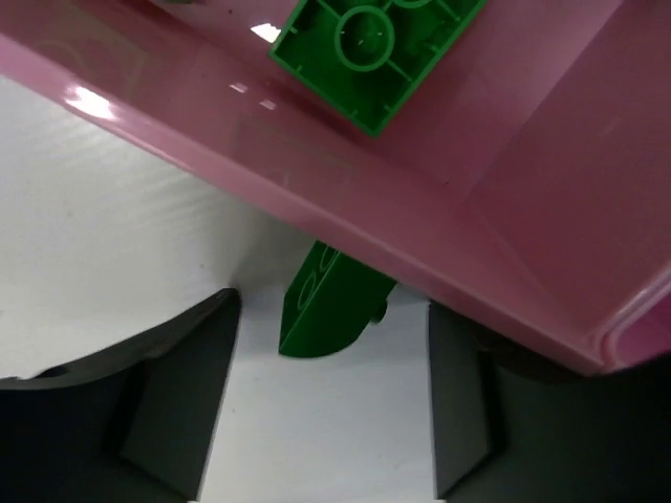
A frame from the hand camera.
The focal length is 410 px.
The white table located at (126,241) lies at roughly 139 mm from the camera.
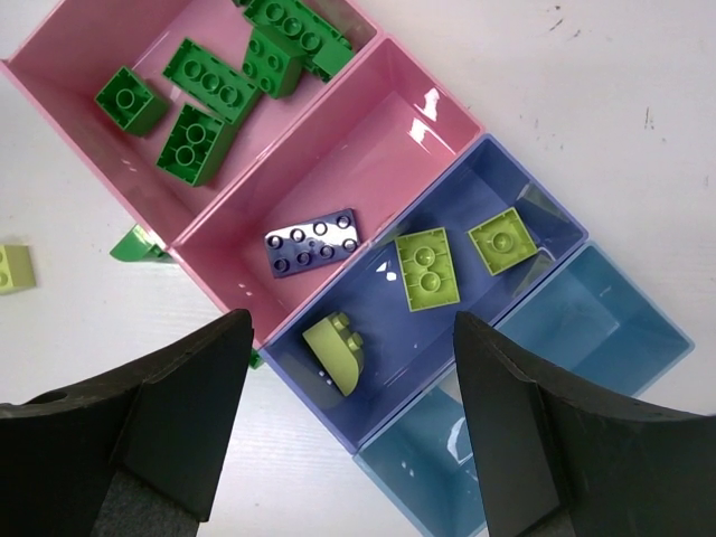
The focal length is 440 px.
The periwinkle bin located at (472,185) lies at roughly 287 mm from the camera.
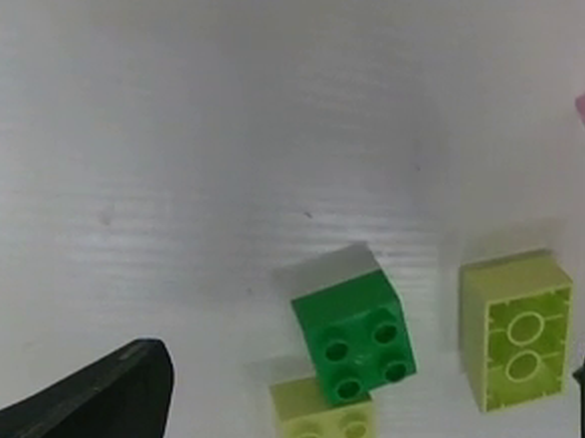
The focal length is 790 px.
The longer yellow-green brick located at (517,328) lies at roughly 252 mm from the camera.
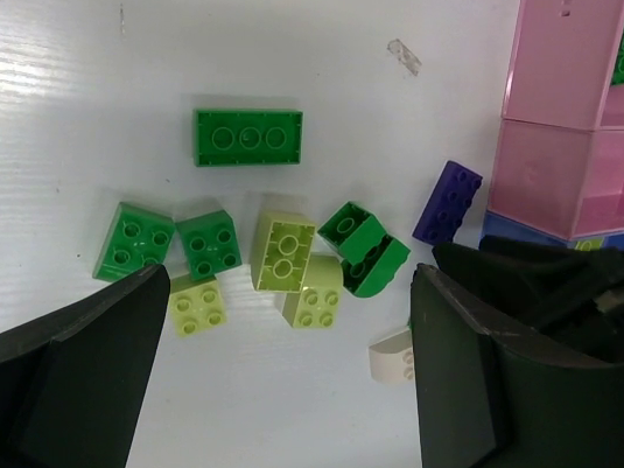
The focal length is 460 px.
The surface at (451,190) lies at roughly 345 mm from the camera.
